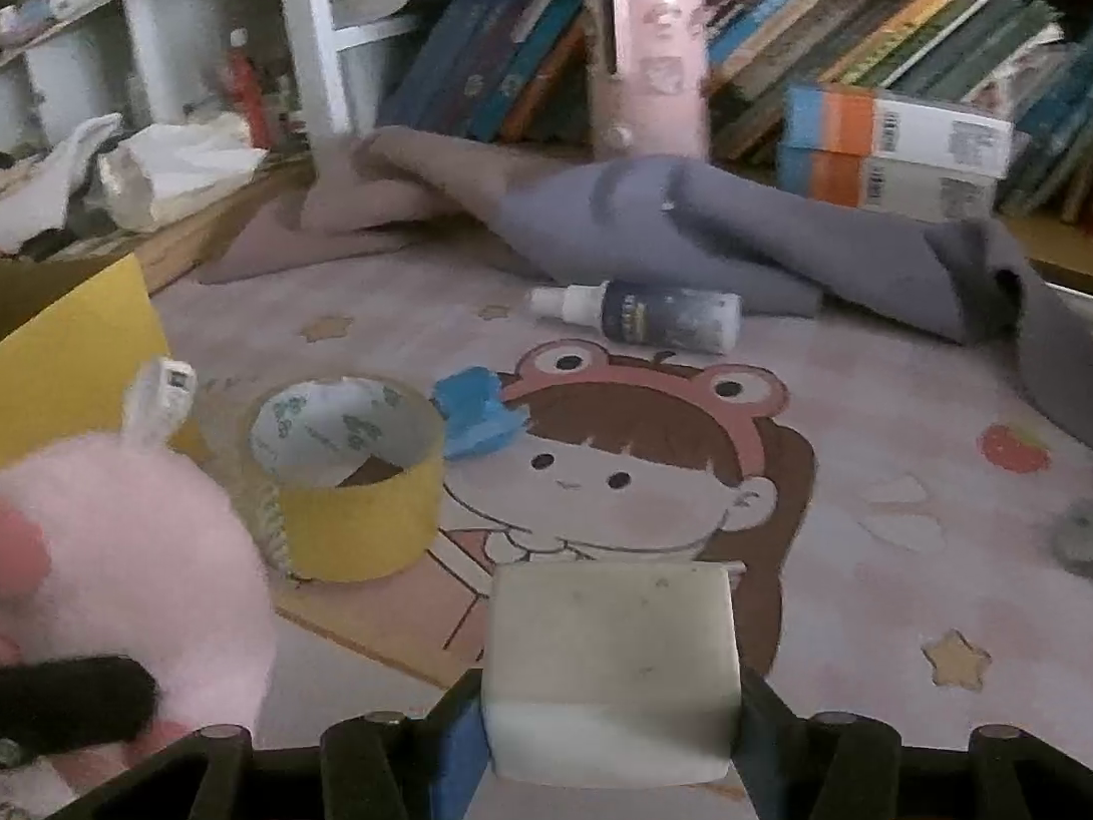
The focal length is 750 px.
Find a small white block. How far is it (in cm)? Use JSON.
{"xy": [612, 683], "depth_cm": 12.7}
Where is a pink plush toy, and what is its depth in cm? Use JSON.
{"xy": [105, 542], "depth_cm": 12.0}
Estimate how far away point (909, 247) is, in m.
0.39
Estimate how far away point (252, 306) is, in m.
0.48
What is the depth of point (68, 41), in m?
0.82
